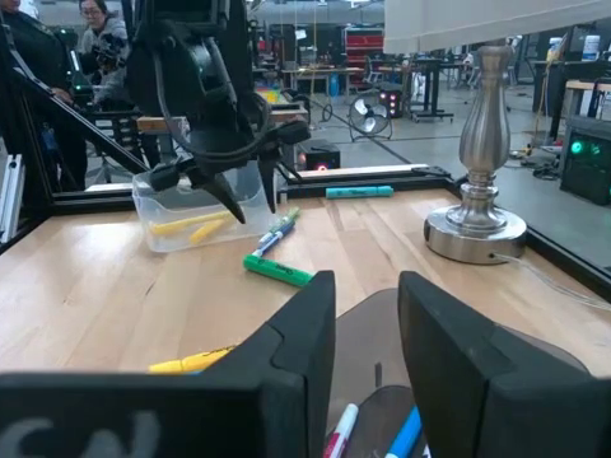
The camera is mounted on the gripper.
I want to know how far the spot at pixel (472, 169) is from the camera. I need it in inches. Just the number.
19.9
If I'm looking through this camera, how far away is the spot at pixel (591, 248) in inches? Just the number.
93.1
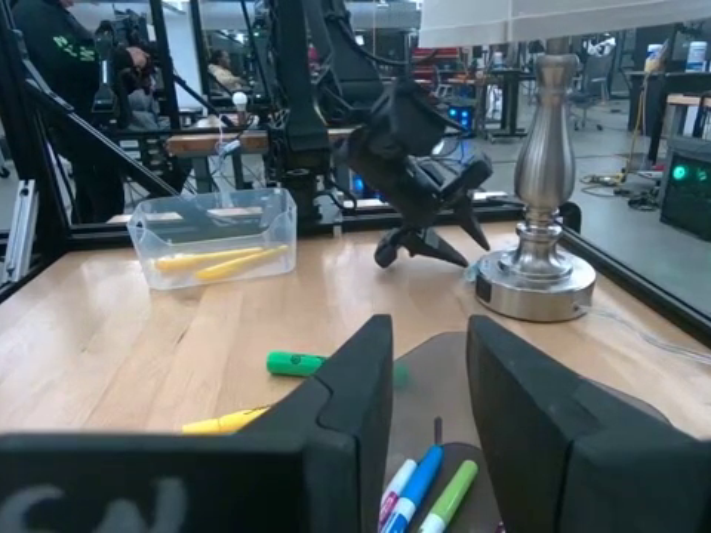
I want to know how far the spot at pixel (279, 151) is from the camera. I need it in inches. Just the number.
27.5
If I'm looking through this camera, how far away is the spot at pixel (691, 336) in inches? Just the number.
17.5
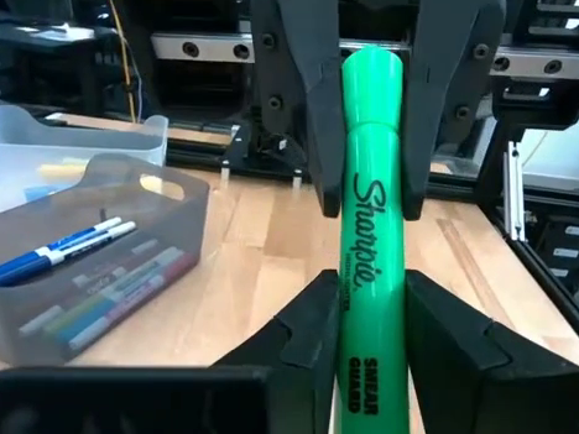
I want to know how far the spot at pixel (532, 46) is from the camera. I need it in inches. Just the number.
5.8
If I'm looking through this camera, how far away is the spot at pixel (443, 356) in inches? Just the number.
2.9
